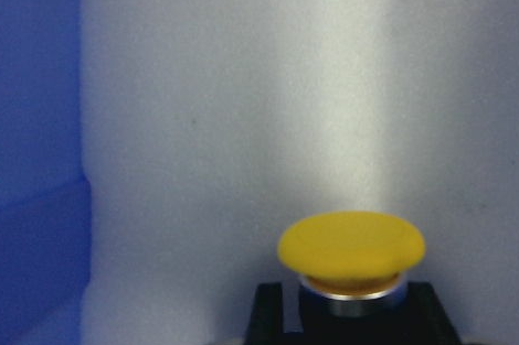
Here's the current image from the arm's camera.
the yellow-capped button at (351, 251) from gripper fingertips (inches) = 1.1
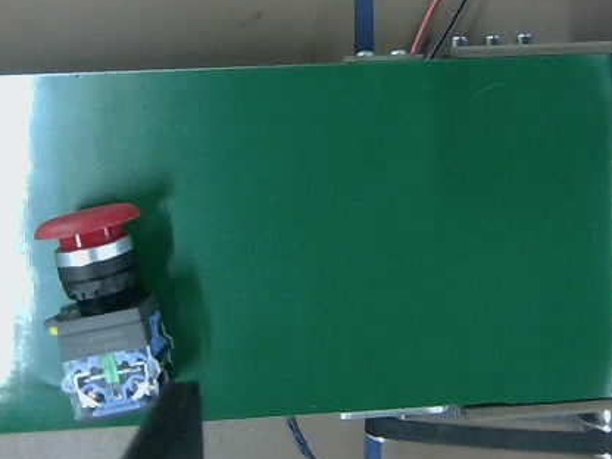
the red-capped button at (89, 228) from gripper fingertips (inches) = 6.5
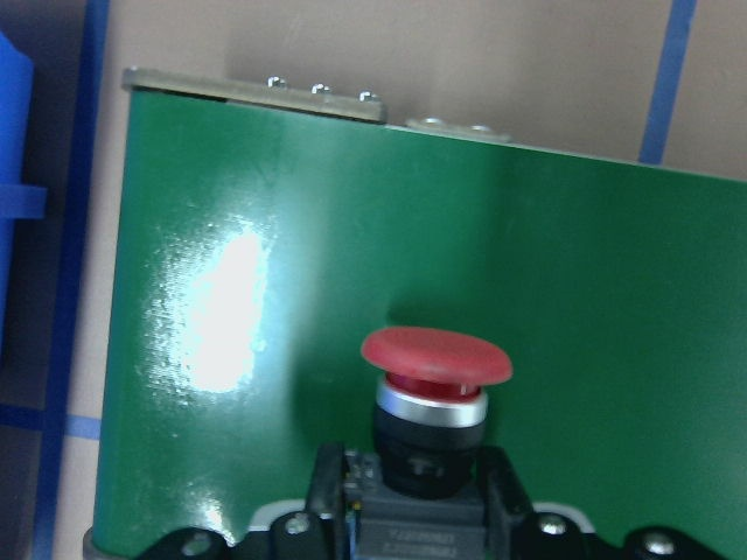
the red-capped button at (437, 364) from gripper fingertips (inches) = 1.6
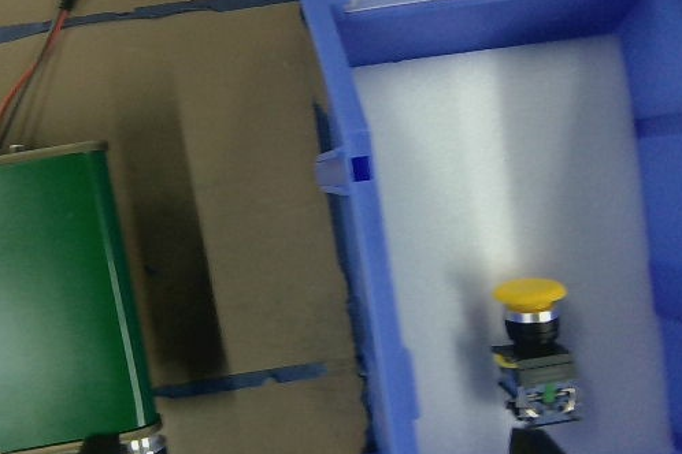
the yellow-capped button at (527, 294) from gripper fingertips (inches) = 9.2
